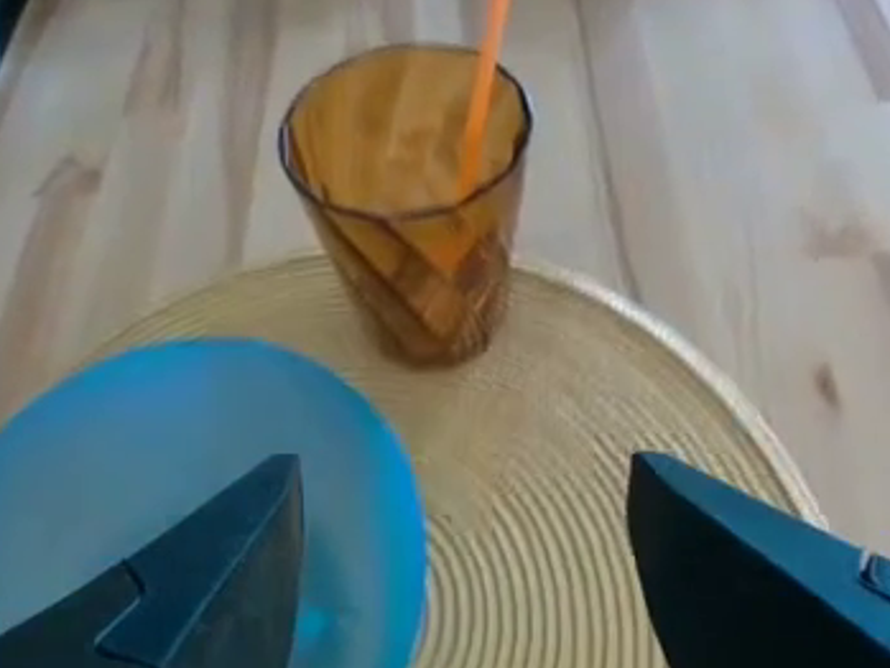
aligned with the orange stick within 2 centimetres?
no
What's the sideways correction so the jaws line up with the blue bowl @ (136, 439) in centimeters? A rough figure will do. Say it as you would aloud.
left: eleven centimetres
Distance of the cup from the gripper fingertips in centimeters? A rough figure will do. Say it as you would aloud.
eighteen centimetres
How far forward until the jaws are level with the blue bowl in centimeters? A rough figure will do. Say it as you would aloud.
nineteen centimetres
